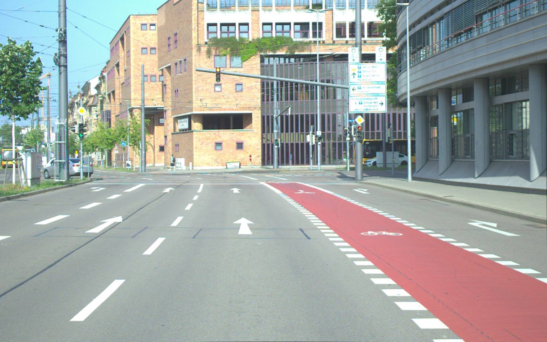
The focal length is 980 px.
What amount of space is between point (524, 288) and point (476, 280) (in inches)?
31.0

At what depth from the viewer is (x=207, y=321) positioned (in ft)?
29.0

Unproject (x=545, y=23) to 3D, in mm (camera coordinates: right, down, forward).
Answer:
(8729, -4550, 31118)

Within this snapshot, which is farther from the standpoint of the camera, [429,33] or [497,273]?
[429,33]

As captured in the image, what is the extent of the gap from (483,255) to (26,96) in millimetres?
26158

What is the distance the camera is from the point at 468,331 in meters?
8.56

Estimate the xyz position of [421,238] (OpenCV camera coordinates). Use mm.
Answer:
(2786, 1314, 18120)

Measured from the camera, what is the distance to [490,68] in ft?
121

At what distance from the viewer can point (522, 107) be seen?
123 feet

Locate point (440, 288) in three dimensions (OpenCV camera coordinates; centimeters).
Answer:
(193, 138, 1120)

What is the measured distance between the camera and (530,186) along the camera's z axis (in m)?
33.2

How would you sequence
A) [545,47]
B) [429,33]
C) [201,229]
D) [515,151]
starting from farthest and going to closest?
[429,33]
[515,151]
[545,47]
[201,229]

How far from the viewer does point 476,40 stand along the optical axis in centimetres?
3810

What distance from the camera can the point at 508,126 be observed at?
127 feet

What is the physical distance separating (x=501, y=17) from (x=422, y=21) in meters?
12.3

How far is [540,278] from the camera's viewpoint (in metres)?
12.1

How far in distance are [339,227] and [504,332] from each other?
470 inches

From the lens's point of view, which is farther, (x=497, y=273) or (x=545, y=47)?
(x=545, y=47)

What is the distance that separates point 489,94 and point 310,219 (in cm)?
1765

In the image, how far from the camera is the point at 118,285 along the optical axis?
11060 mm

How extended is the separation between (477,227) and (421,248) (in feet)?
18.3

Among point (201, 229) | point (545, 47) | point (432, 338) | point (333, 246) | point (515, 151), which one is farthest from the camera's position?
point (515, 151)

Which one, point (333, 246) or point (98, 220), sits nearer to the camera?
point (333, 246)
